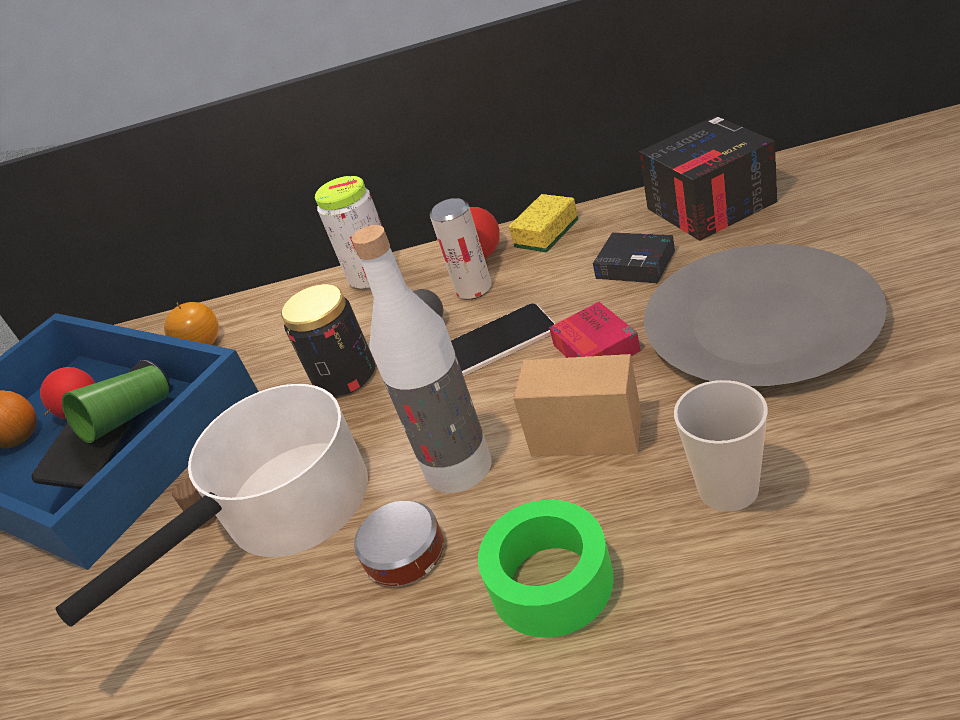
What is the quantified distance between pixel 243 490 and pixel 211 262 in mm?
754

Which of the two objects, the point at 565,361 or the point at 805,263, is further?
the point at 805,263

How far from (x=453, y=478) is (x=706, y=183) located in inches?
20.50

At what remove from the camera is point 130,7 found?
417.6 cm

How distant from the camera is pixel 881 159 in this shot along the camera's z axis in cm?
118.1

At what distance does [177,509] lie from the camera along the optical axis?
99.0 cm

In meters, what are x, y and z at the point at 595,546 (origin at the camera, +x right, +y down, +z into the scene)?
(0.101, 0.163, 0.740)

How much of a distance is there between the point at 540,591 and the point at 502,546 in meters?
0.066

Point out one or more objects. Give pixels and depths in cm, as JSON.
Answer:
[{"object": "jar", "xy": [328, 339], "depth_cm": 101.8}, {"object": "phone", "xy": [501, 337], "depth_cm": 107.3}]

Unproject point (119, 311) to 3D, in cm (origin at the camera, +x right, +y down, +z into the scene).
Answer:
(-70.9, -9.5, 166.5)

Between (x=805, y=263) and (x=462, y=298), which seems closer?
(x=805, y=263)

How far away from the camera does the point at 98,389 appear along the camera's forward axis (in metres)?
1.027

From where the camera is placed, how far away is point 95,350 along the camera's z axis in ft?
4.181

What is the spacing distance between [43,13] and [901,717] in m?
4.959

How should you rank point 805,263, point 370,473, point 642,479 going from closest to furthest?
point 642,479, point 370,473, point 805,263

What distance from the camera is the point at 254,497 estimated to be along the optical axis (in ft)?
2.724

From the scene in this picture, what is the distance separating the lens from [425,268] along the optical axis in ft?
4.154

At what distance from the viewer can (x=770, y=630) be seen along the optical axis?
691 mm
